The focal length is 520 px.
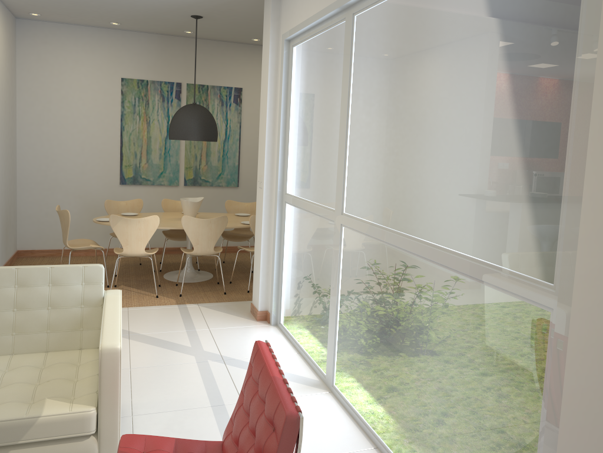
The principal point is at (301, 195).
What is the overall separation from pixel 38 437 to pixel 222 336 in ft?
7.55

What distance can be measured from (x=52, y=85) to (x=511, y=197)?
672cm

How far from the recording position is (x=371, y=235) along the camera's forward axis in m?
3.12

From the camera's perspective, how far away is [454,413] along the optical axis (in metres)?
2.36

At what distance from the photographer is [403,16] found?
2.83 metres

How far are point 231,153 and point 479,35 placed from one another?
6.00m

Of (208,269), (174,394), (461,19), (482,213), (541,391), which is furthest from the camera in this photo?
(208,269)

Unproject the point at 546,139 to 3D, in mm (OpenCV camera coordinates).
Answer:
(878, -201, 1866)

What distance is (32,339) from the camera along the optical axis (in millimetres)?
3022

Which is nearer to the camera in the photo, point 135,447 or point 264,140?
point 135,447

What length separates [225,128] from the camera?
7869mm

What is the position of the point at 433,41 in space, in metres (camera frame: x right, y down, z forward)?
(0.65, -0.75, 2.55)

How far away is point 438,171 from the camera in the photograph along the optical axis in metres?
2.50

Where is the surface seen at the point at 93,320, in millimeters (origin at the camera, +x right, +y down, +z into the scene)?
(-1256, 752, 3145)

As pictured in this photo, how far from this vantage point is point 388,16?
300 cm

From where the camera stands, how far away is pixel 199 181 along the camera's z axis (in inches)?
308

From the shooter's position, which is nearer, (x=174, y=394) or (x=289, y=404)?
(x=289, y=404)

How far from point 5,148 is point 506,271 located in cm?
620

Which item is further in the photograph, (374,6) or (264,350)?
(374,6)

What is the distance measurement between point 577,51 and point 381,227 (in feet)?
4.99

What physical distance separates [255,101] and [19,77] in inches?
127

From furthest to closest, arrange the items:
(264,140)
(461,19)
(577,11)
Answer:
(264,140) > (461,19) > (577,11)

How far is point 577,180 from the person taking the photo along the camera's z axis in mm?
1660
